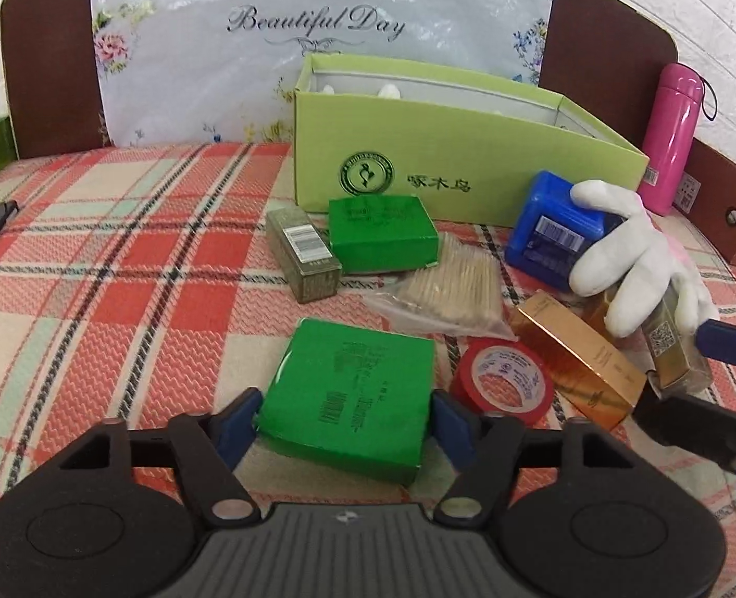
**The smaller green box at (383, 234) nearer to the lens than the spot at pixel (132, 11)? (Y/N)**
Y

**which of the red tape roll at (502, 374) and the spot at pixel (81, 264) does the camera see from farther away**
the spot at pixel (81, 264)

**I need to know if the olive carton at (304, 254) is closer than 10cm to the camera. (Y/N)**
N

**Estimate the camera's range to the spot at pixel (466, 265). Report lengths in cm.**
22.5cm

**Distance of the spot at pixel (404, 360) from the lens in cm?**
14.9cm

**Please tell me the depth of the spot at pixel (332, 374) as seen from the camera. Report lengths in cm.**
14.3cm

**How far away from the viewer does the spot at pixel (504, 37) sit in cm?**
31.5cm

